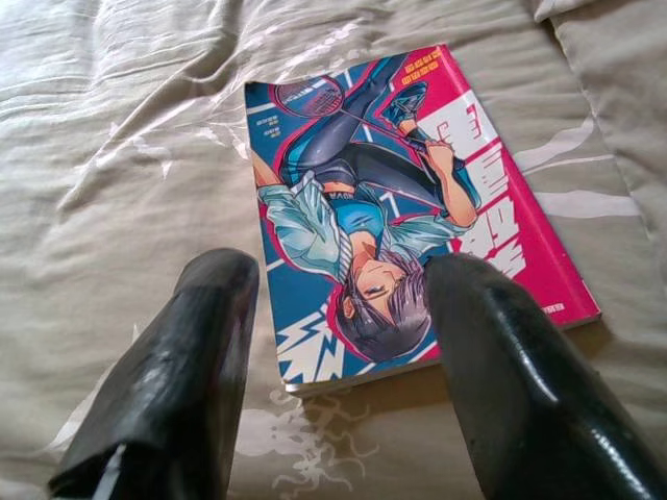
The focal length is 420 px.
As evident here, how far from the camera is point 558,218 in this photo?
8.28 inches

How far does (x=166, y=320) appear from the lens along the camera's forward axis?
6.6 cm

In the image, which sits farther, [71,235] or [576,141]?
[71,235]

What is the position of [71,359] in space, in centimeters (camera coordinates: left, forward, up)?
(15.0, 24.0, -6.6)

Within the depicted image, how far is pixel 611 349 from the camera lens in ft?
0.59

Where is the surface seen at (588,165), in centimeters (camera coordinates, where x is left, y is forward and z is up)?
(-13.5, 21.5, 4.3)

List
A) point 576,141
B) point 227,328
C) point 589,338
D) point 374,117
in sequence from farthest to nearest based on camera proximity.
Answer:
point 374,117 > point 576,141 > point 589,338 > point 227,328

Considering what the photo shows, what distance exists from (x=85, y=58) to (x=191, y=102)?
6.01 inches

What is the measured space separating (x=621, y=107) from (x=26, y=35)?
21.03 inches

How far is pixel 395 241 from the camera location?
0.711 feet

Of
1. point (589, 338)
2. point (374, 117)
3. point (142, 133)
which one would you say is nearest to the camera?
point (589, 338)

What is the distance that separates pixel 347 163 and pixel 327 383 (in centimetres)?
12.8

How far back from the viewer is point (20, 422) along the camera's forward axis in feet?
0.75

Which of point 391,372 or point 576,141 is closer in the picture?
point 391,372

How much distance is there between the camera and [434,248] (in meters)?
0.21

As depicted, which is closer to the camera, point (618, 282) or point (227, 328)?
point (227, 328)

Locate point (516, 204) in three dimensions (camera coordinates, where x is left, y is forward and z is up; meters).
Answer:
(-0.096, 0.213, 0.022)

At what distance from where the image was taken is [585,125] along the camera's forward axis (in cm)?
22.4

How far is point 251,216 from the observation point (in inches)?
10.22

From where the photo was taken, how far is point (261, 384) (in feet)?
0.68

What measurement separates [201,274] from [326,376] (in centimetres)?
12.1

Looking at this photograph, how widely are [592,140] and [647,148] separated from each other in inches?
1.52

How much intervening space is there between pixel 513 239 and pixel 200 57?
0.30m
